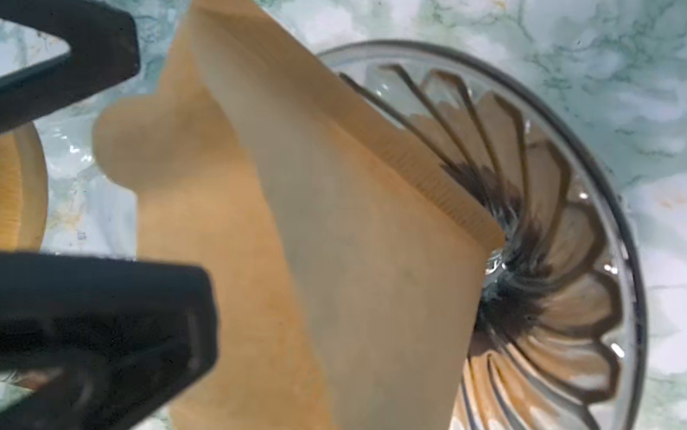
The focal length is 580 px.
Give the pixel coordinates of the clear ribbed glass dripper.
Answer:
[551, 308]

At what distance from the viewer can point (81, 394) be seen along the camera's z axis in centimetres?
7.0

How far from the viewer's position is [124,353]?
2.81 inches

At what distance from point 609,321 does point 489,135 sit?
43mm

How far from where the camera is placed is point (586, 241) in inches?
4.36

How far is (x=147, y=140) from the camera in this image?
4.70 inches

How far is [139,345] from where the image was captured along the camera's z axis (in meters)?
0.07

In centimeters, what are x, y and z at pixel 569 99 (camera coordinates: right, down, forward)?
(11.0, -5.2, 26.3)

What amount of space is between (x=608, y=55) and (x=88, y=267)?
0.25 metres

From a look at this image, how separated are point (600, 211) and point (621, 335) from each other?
23mm

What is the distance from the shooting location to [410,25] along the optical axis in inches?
11.91

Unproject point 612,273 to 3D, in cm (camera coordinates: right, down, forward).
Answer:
(5.2, 1.0, 10.6)

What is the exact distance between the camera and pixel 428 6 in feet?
0.97

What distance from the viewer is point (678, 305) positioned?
24.4 centimetres

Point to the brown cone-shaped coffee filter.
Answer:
(327, 308)
